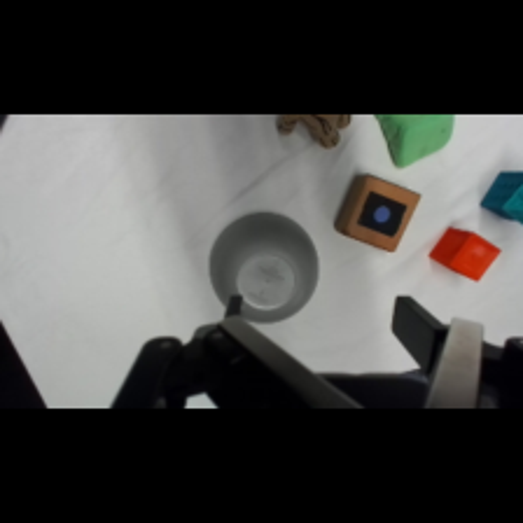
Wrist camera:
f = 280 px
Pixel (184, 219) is 0.0cm above the table.
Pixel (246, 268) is 6.8cm above the table.
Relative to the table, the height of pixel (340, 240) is 0.0cm.
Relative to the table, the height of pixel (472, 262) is 5.2cm.
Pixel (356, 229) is 3.7cm above the table.
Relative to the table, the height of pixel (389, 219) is 3.7cm.
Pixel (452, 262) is 4.9cm above the table.
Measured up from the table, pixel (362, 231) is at 3.7cm.
